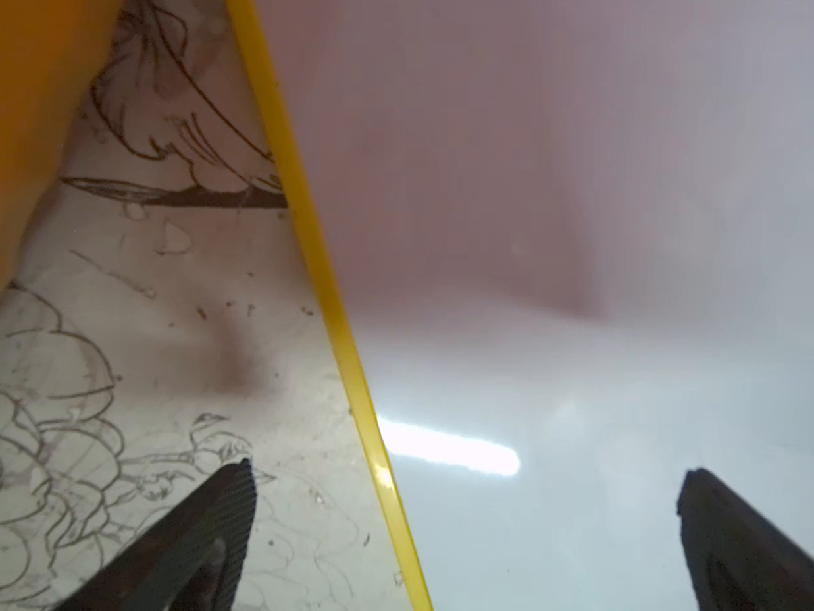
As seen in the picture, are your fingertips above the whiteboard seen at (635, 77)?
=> No.
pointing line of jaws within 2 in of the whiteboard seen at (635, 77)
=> no
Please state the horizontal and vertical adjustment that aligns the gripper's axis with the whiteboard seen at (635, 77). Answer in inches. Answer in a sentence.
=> It's 1.7 in right and 2.8 in up in the gripper's frame.
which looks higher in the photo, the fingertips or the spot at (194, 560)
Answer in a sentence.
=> In the photo, the fingertips appear higher than the spot at (194, 560).
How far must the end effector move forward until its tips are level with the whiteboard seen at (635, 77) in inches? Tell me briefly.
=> Approx. 2.3 in.
